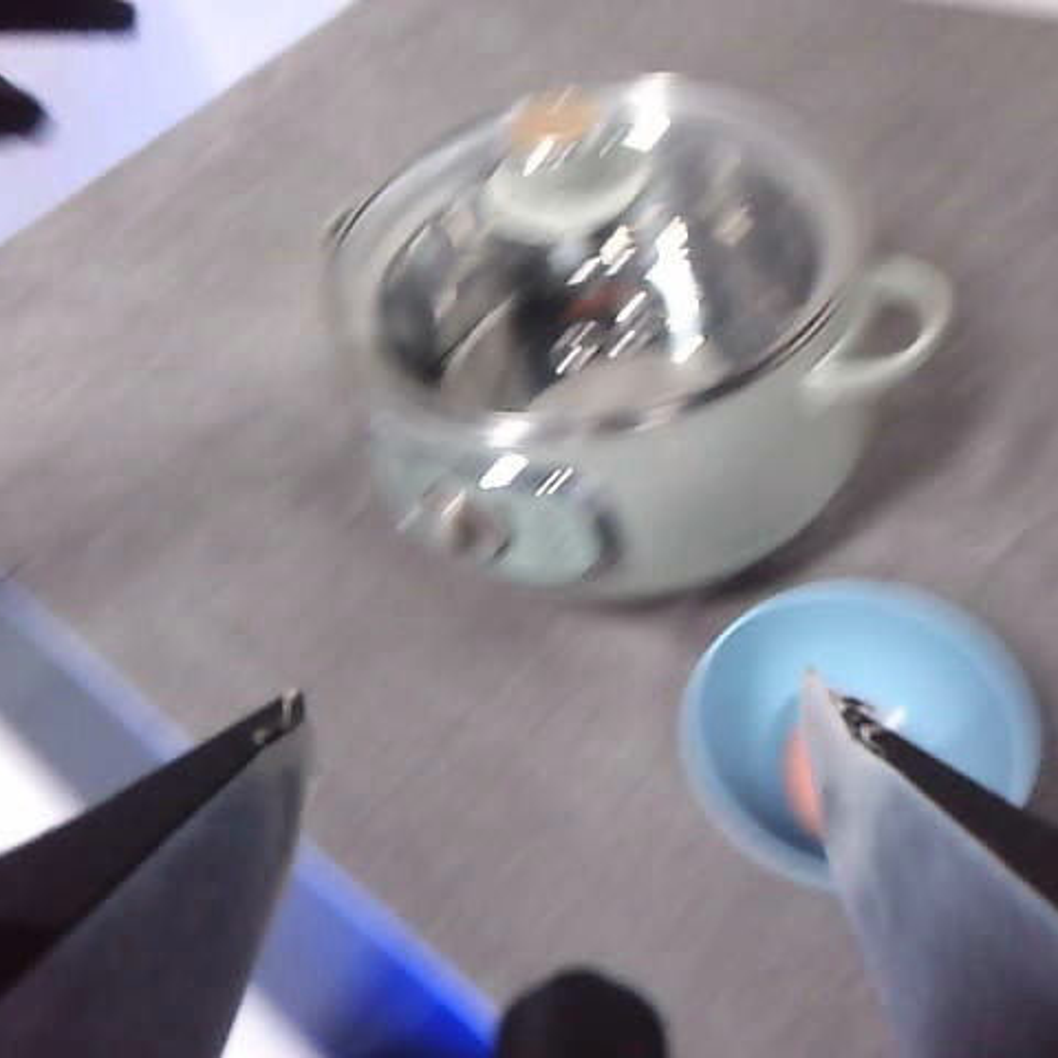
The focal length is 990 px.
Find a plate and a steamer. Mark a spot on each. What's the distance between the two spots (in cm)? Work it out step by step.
Plate: pixel (942, 664), depth ≈ 39.0 cm
Steamer: pixel (594, 483), depth ≈ 38.4 cm
Offset in the image plane ≈ 15.3 cm
Depth offset = 39.0 − 38.4 = 0.6 cm
Total distance = √(offset in the image plane² + depth offset²) = √(15.3² + 0.6²) = 15.3 cm
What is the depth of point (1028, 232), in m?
0.576
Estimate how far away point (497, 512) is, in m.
0.401
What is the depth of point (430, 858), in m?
0.421
